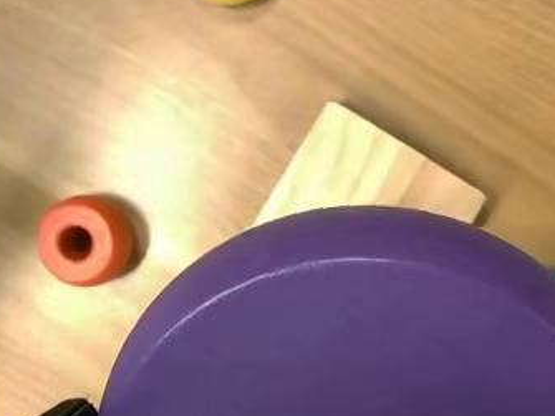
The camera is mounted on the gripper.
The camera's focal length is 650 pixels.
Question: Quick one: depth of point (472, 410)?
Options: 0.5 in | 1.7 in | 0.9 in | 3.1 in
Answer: 3.1 in

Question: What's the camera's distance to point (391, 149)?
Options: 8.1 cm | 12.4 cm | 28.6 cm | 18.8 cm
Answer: 28.6 cm

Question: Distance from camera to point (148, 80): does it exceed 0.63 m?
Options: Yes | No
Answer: No

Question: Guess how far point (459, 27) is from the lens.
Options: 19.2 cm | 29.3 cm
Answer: 29.3 cm

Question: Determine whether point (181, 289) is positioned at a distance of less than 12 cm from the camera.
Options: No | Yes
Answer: Yes

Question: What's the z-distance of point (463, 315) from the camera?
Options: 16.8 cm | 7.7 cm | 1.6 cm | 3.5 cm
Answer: 7.7 cm

